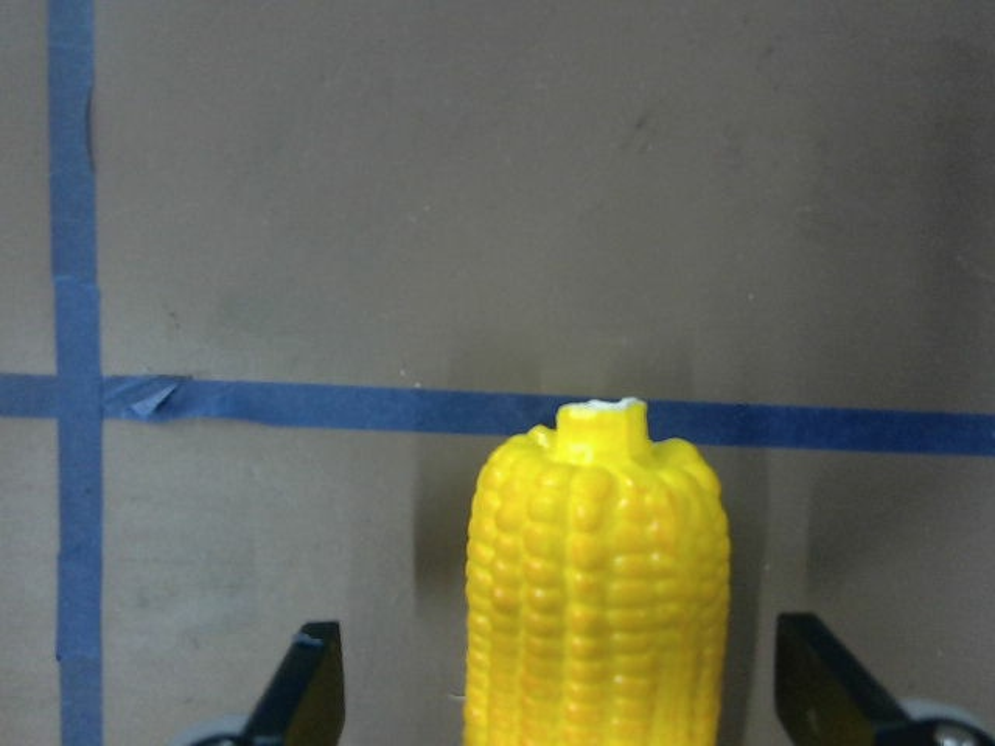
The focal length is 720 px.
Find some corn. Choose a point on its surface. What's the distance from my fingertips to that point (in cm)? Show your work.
Where the fingertips would meet: pixel (554, 635), depth: about 16.0 cm
Corn: pixel (599, 544), depth: about 12.1 cm
Ahead = object depth - fingertip depth = 12.1 - 16.0 = -3.9 cm
Right of the fingertips: about 0.5 cm
Down from the fingertips: about -2.9 cm
Straight-line distance = sqrt(ahead^2 + right^2 + down^2) = sqrt((-3.9)^2 + 0.5^2 + (-2.9)^2) = 4.9 cm
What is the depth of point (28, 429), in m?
0.162
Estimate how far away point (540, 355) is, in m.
0.162
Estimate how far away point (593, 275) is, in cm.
16.0
